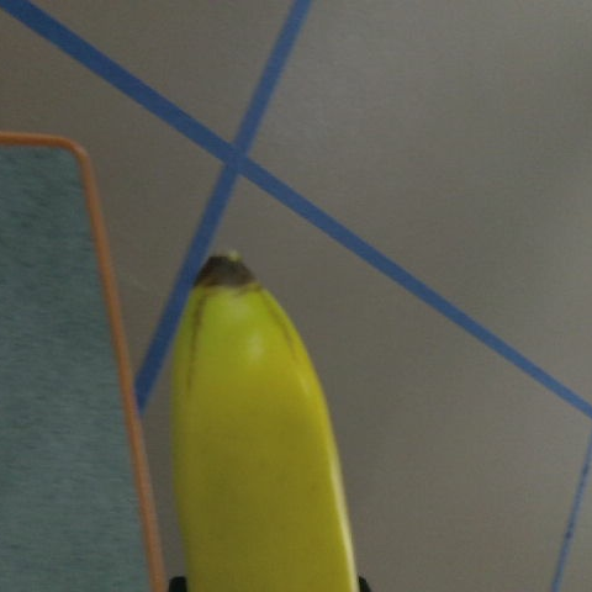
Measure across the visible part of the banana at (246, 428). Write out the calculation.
Real size ≈ 3.3 cm
Edge pixels: (173, 439), (328, 417)
Size in the image = sqrt((328 - 173)^2 + (439 - 417)^2) = 157 px
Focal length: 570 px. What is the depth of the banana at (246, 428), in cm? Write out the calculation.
Distance = focal length * real size / size in the image = 570 * 3.3 / 157 = 12.0 cm
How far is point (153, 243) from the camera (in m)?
0.264
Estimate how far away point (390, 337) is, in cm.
33.3
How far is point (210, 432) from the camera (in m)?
0.113
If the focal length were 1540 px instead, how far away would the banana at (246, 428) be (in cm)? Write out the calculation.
Distance = focal length * real size / size in the image = 1540 * 3.3 / 157 = 32.4 cm
